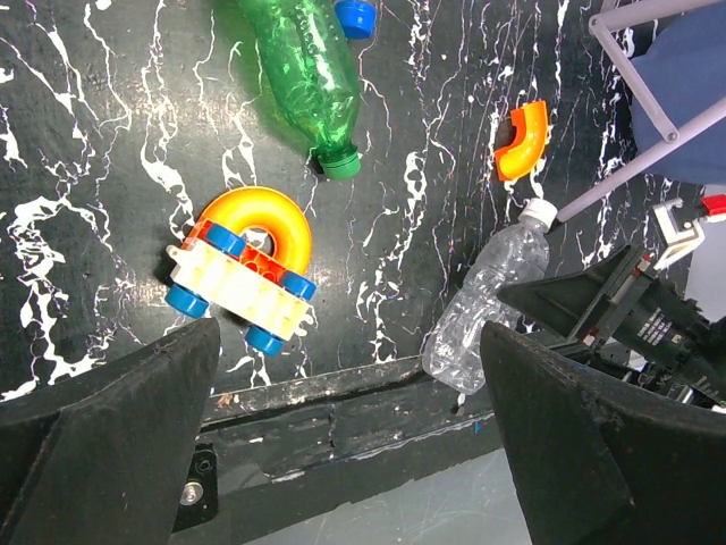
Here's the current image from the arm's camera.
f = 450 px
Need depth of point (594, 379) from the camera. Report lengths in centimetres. About 9.5 cm.
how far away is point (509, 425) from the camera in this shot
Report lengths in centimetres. I'd estimate 12.3 cm.
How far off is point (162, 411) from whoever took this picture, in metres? Roughly 0.105 m.
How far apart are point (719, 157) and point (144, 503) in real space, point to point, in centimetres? Best guess: 60.7 cm.
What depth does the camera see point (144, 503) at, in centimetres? Roughly 9.6 cm.
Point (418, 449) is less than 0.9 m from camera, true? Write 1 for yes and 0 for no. 1
